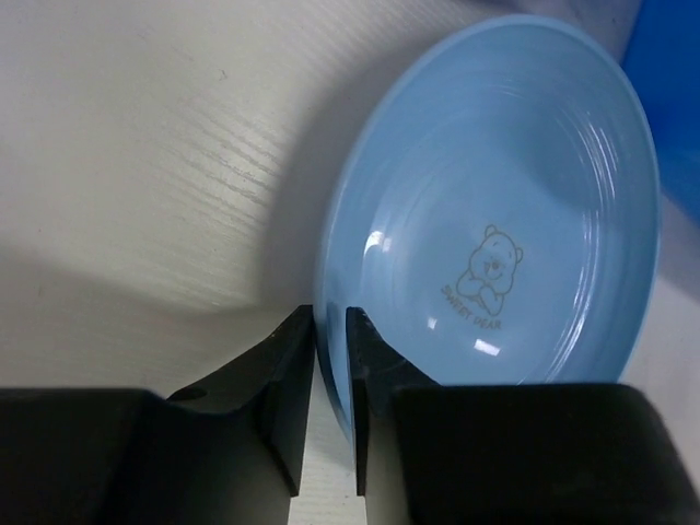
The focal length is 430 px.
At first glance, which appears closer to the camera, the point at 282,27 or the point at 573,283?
the point at 282,27

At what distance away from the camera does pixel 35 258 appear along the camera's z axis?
11.3 centimetres

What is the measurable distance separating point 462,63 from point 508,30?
2.1 centimetres

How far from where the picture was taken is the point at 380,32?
0.15 metres

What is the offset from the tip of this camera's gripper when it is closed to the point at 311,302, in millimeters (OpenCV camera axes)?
(-9, -4, 6)

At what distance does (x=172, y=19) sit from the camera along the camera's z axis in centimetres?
12.0

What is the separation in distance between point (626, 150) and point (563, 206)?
0.04 m

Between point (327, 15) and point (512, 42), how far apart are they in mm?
72

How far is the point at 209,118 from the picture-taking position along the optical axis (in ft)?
0.42

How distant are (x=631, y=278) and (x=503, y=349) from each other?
0.285ft

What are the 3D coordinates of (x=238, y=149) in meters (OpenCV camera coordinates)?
(-0.036, -0.038, 0.135)

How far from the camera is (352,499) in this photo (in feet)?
0.59

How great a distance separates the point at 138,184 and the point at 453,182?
0.12 meters

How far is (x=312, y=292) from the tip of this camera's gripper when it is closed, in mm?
13

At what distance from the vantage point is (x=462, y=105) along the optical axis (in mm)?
166

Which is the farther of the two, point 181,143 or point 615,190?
point 615,190

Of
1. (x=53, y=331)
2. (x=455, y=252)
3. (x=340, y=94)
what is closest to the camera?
(x=53, y=331)

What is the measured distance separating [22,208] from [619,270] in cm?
25.9

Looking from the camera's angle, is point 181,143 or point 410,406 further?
point 181,143

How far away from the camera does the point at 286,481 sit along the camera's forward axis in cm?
7.9

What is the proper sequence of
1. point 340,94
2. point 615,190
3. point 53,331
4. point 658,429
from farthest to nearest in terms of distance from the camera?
point 615,190 → point 340,94 → point 53,331 → point 658,429

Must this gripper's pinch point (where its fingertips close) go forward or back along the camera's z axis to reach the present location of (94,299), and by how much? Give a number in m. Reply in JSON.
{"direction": "back", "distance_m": 0.028}

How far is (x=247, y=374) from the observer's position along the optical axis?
3.34 inches

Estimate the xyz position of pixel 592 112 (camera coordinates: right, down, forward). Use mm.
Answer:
(109, -72, 194)

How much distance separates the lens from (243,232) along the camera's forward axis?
14.0cm

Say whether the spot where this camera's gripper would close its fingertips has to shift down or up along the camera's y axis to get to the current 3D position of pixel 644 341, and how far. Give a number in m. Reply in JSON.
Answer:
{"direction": "down", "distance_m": 0.033}

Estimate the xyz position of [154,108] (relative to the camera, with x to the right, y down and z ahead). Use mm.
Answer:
(-57, -46, 122)
